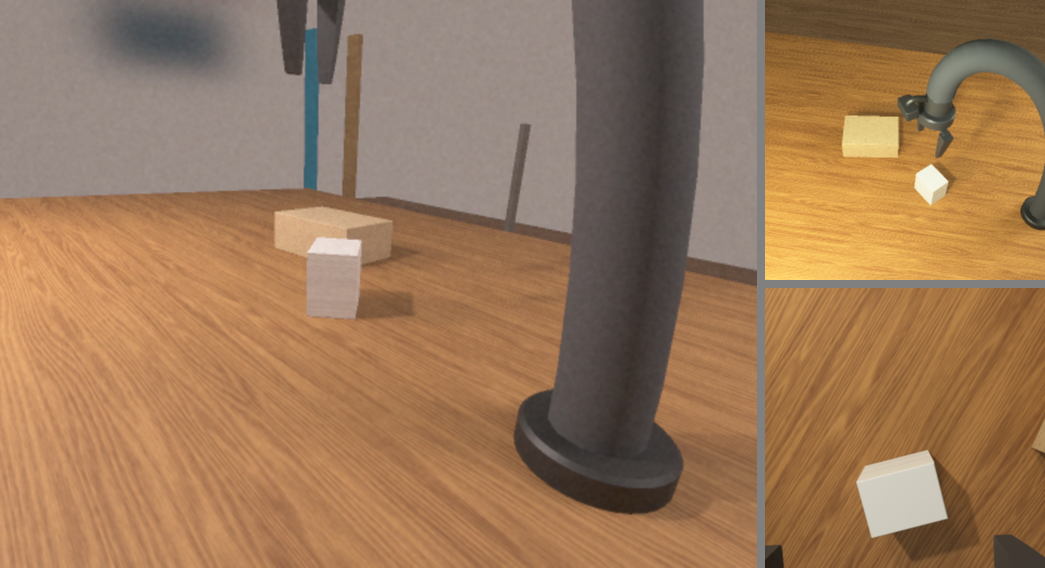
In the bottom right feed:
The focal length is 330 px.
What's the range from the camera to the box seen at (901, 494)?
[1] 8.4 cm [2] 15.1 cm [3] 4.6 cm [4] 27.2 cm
[4] 27.2 cm

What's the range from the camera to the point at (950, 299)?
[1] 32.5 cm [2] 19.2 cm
[1] 32.5 cm

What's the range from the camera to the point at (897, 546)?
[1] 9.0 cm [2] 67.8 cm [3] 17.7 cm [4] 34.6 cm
[4] 34.6 cm

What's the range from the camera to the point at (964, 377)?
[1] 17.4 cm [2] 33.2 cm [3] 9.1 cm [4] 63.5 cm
[2] 33.2 cm

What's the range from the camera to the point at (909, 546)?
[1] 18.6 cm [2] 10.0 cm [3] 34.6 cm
[3] 34.6 cm

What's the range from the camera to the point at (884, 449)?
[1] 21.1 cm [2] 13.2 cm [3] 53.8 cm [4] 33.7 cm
[4] 33.7 cm

